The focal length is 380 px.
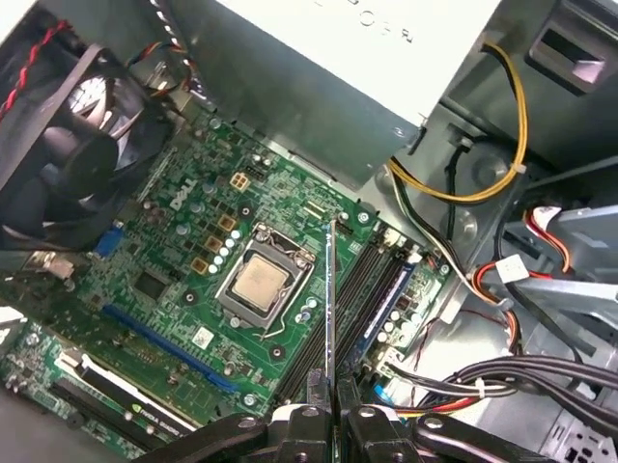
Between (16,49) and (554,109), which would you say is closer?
(16,49)

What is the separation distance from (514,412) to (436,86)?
27.8 centimetres

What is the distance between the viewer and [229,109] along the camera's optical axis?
286 mm

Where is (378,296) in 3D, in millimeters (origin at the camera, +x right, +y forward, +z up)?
(51, 280, -44)

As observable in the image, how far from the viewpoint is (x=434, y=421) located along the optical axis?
9.8cm

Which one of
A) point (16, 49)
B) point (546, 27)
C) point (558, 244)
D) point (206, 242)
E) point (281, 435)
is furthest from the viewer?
point (206, 242)

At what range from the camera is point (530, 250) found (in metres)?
0.297

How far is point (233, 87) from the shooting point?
232 millimetres

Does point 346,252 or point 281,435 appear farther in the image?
point 346,252

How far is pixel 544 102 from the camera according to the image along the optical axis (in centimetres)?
23.6

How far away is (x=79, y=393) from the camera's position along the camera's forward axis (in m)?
0.265

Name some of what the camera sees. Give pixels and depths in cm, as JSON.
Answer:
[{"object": "black memory sockets", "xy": [359, 280], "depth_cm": 28.0}, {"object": "processor socket", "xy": [262, 280], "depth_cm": 27.7}, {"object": "power supply", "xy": [319, 68], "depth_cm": 15.1}, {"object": "fan", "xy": [58, 155], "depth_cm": 16.7}, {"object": "blue strip", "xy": [392, 295], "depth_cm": 26.1}]

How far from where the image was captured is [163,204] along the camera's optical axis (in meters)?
0.283

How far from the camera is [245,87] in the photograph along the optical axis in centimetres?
22.2

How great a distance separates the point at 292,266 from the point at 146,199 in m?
0.118

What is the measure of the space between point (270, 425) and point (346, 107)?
13.1 centimetres

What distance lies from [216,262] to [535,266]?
245 millimetres

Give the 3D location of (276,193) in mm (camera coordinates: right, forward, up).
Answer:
(-23, 287, 32)
